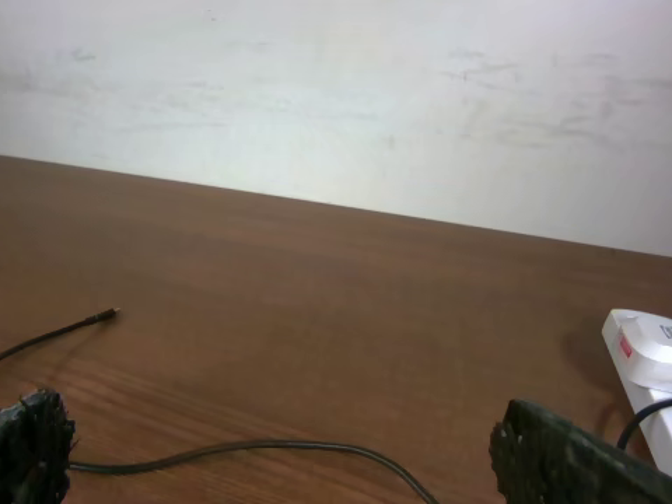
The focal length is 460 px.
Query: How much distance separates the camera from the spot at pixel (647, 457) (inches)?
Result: Depth: 12.5 in.
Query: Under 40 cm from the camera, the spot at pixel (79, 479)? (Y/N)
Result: Y
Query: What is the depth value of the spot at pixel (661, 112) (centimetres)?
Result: 51.9 cm from the camera.
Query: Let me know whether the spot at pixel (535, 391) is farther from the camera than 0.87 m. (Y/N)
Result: N
